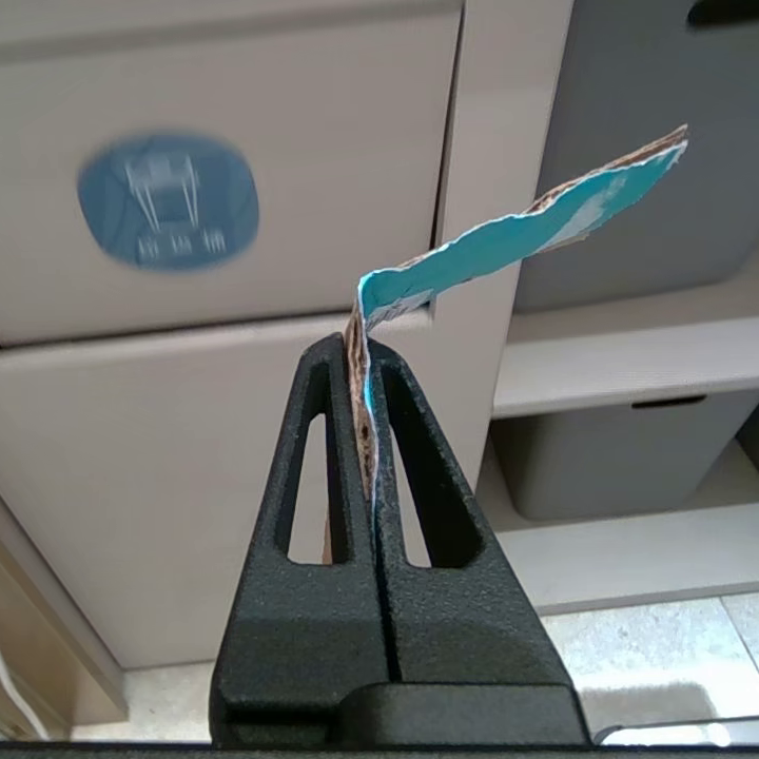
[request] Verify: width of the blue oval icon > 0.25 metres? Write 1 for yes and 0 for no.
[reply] 0
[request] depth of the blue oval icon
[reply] 0.382 metres.
